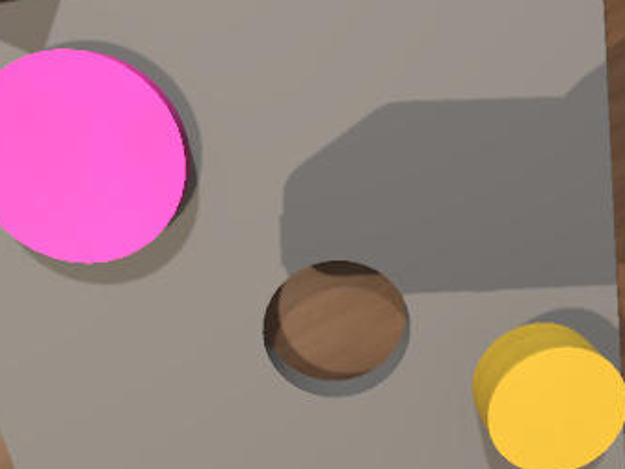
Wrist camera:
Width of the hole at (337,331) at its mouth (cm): 4
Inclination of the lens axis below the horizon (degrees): 76
